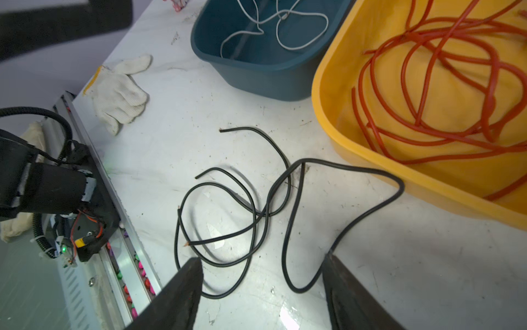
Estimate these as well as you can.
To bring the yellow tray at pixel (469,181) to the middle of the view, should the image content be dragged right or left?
left
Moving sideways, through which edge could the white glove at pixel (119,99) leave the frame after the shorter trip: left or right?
left
